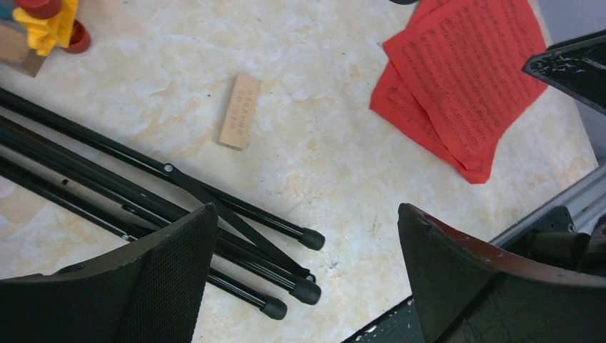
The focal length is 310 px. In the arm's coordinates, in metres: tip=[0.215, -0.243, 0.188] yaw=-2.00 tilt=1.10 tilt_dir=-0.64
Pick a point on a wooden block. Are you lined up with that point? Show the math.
Wooden block: pixel (245, 93)
Going straight down, the gripper lands at: (247, 221)
Offset right in the image ≈ -0.006 m
Offset up in the image ≈ 0.127 m
Image right, in the arm's axes = (cos(yaw), sin(yaw)) = (cos(-2.00), sin(-2.00)) = (-0.416, -0.909)
Image up, in the arm's axes = (-sin(yaw), cos(yaw)) = (0.909, -0.416)
Move = offset right × image right + offset up × image up = -0.006 × (-0.416, -0.909) + 0.127 × (0.909, -0.416) = (0.118, -0.047) m
New position = tip + move = (0.215, -0.243) + (0.118, -0.047) = (0.333, -0.290) m
Length of the move = √(0.118² + (-0.047)²) = 0.127 m
Lined up (within 0.02 m)? 0.127 ≥ 0.02, so no
